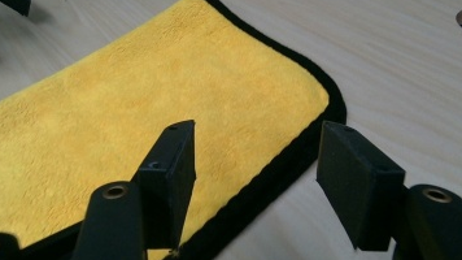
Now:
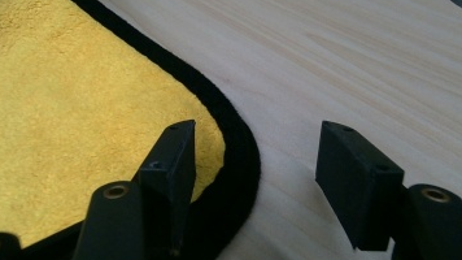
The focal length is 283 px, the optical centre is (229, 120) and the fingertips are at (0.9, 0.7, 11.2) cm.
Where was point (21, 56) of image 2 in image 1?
[188, 44]
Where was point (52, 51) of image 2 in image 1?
[207, 42]
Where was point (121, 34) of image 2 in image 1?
[252, 35]
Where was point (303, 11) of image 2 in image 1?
[363, 29]
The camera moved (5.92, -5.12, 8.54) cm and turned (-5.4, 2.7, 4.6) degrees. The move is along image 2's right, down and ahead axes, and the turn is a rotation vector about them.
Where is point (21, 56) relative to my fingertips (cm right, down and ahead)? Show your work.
Same point in image 1: (188, 44)
Lens distortion: small
Corrected for the turn = (188, 44) rotated by (5.4, -2.7, -4.6) degrees = (166, 18)
Parallax in x = 166 − 21 = 145 px
Pixels from centre = 166 − 229 = -63 px
Depth = (focal length × move right − pixels from centre × move ahead) ÷ parallax = (283 × 5.92 − (-63) × 8.54) ÷ 145 = (1675.36 − (-538.02)) ÷ 145 = 2213.38 ÷ 145 = 15.3 cm
Right of the camera ≈ -11.4 cm
Down from the camera ≈ -3.5 cm
From the fingertips = (right, down, depth) − fingertips = (-11.4, -3.5, 15.3) − (0.9, 0.7, 11.2) = (-12.3, -4.2, 4.1) cm
Between the fingers? no
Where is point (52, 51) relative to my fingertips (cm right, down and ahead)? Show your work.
Same point in image 1: (207, 42)
Lens distortion: small
Corrected for the turn = (207, 42) rotated by (5.4, -2.7, -4.6) degrees = (185, 15)
Parallax in x = 185 − 52 = 133 px
Pixels from centre = 185 − 229 = -44 px
Depth = (focal length × move right − pixels from centre × move ahead) ÷ parallax = (283 × 5.92 − (-44) × 8.54) ÷ 133 = (1675.36 − (-375.76)) ÷ 133 = 2051.12 ÷ 133 = 15.4 cm
Right of the camera = (x − centre x) × depth ÷ focal length = (52 − 229) × 15.4 ÷ 283 = -9.6 cm
Down from the camera = (y − centre y) × depth ÷ focal length = (51 − 120) × 15.4 ÷ 283 = -3.8 cm
From the fingertips = (right, down, depth) − fingertips = (-9.6, -3.8, 15.4) − (0.9, 0.7, 11.2) = (-10.5, -4.5, 4.2) cm
Between the fingers? no
